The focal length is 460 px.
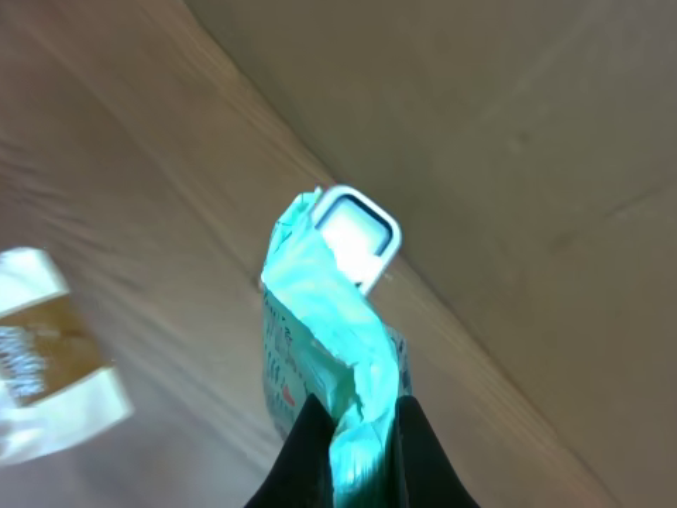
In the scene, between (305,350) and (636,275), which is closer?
(305,350)

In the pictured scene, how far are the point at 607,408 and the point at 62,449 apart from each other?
20.01 inches

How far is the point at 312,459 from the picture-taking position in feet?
0.221

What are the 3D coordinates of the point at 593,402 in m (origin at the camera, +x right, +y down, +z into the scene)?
(0.278, 0.163, 0.476)

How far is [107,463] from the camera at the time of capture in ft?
1.217

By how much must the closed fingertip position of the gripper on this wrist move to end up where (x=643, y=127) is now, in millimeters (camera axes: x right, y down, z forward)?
(213, -126, 216)

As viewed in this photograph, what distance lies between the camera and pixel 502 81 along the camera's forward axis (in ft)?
1.208

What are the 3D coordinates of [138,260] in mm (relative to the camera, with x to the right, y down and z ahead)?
(-185, 6, 442)

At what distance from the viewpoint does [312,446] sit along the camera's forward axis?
2.80 inches

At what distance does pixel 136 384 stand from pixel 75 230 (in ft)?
0.495

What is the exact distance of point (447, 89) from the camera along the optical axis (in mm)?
410

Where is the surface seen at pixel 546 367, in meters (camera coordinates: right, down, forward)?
(0.235, 0.128, 0.497)

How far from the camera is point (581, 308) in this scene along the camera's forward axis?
426 mm

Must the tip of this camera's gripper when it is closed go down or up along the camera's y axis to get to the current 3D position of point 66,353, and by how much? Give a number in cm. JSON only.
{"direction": "down", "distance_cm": 4.0}

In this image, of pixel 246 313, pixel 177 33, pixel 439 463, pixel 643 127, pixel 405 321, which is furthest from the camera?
pixel 177 33

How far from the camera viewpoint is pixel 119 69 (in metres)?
0.517

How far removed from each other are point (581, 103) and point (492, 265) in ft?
0.639

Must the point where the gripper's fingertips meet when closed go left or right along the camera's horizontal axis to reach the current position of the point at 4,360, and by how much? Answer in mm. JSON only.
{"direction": "left", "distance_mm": 239}

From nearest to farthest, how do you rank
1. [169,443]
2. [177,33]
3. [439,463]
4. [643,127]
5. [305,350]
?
[439,463], [305,350], [643,127], [169,443], [177,33]

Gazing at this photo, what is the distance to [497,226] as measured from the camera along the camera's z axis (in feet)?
1.471

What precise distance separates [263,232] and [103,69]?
24.4 cm

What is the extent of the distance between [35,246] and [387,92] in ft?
1.150

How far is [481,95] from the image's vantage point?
0.389 metres

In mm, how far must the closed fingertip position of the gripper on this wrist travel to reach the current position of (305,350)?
21

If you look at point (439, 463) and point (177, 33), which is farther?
point (177, 33)

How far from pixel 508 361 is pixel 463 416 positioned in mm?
92

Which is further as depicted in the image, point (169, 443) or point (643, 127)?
point (169, 443)
